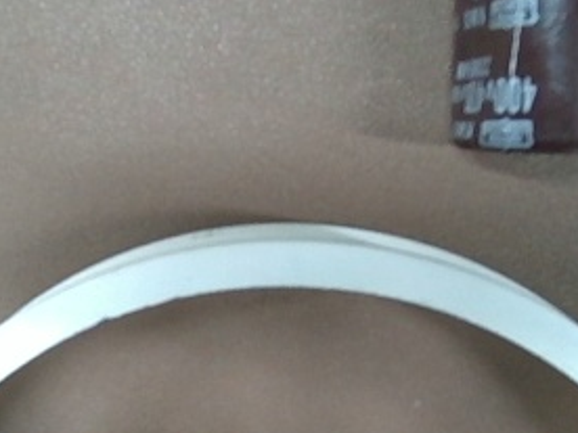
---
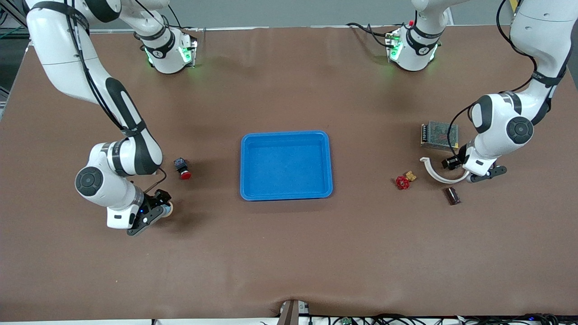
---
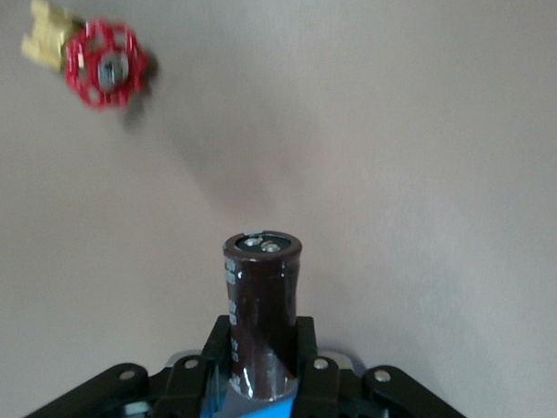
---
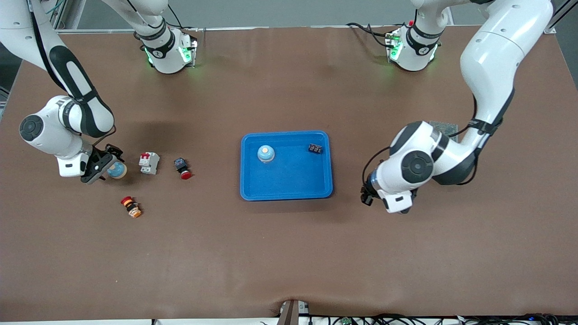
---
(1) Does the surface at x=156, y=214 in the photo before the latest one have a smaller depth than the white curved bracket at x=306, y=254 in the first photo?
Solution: no
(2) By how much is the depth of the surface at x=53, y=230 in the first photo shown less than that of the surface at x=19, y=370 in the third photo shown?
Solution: 17.3 cm
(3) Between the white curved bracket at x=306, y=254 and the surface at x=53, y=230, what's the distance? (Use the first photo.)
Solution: 5.1 cm
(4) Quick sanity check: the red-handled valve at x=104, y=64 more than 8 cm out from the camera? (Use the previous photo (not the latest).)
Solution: yes
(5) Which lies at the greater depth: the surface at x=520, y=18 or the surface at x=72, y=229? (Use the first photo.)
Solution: the surface at x=72, y=229
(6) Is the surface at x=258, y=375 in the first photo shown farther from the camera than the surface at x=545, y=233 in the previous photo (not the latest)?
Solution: no
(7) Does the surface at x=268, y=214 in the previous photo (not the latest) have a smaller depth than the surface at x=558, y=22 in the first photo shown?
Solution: no
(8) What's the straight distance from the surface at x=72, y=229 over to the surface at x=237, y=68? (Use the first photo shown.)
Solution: 4.1 cm
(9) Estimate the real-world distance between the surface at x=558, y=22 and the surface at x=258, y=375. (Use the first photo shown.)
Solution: 7.8 cm
